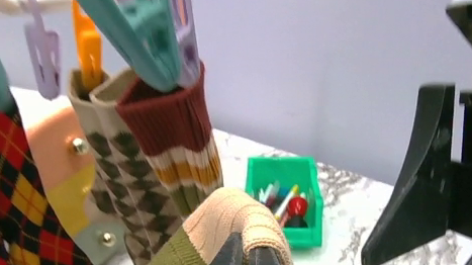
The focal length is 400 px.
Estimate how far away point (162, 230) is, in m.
0.380
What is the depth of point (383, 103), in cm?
77.5
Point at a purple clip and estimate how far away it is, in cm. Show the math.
Pixel: (43, 45)
Edge pixels: (28, 50), (59, 43)
Size in pixels = sqrt((59 - 28)**2 + (50 - 43)**2) = 32 px
Real size ~ 2.4 cm
Distance from the camera = focal length * real size / size in pixels = 400 * 2.4 / 32 = 30.0 cm
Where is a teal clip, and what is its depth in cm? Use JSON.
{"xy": [137, 27], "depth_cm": 11.8}
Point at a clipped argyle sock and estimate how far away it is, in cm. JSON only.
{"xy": [169, 123], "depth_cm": 22.3}
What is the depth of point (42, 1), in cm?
30.0
